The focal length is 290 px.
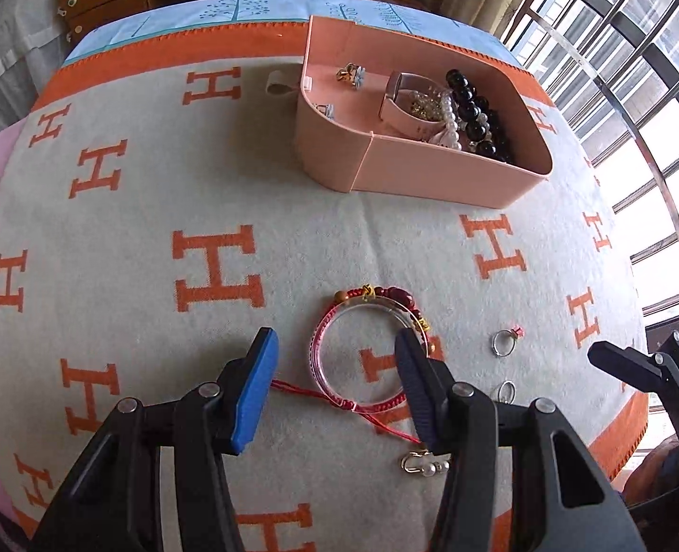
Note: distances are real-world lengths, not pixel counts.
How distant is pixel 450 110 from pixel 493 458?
19.3 cm

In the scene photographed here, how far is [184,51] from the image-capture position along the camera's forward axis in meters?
0.183

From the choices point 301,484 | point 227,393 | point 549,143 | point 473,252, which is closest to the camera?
point 227,393

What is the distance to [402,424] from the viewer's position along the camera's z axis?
13.6 centimetres

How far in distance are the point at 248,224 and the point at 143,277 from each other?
0.066 metres

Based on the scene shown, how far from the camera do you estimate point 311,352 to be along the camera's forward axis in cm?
13.6

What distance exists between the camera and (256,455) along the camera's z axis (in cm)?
11.9

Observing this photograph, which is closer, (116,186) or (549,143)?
(116,186)

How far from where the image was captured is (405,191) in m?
0.170

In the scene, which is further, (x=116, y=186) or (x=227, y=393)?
(x=116, y=186)

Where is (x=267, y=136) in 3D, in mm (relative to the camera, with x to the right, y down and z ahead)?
(-47, -89, 169)

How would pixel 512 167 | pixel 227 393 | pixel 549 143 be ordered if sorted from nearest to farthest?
pixel 227 393
pixel 512 167
pixel 549 143

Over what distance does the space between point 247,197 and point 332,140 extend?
0.194 ft

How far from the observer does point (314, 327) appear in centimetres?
14.2

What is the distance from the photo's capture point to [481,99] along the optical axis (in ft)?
0.658

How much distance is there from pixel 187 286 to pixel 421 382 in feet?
0.388

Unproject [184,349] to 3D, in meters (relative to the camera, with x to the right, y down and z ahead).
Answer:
(-0.076, 0.037, 0.127)

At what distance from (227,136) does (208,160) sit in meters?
0.022

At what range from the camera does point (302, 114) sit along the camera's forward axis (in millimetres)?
132

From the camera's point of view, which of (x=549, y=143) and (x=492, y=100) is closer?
(x=492, y=100)

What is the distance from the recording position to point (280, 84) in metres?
0.186

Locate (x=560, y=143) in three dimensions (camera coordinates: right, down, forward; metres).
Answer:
(0.265, -0.151, 0.247)

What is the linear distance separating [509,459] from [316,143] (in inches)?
8.83
